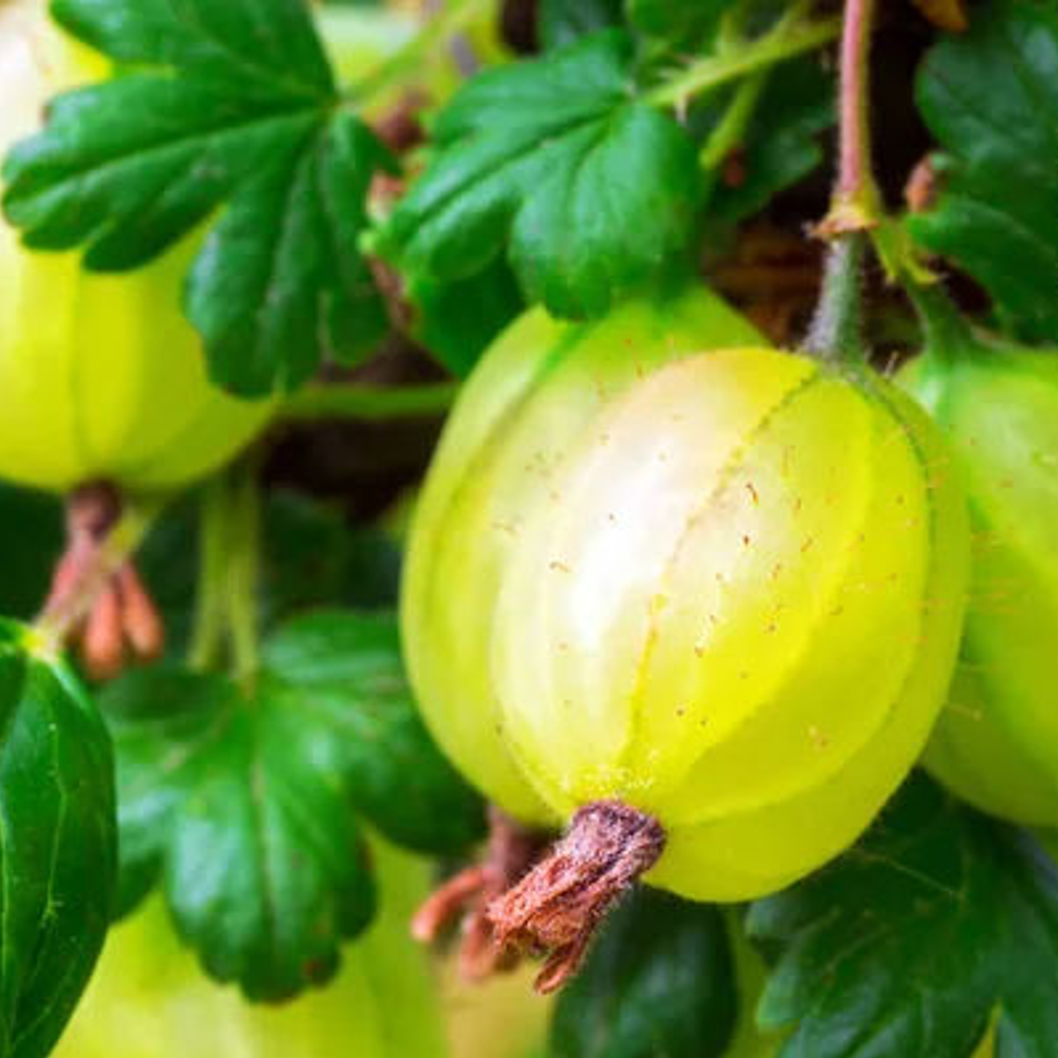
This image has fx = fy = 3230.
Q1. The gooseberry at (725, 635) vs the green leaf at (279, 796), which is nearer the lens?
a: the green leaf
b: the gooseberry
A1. b

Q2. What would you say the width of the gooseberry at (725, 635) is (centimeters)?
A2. 1.5 cm

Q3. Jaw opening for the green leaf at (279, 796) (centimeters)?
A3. 1.7 cm

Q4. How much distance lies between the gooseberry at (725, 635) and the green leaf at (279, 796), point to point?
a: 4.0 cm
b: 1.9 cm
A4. a

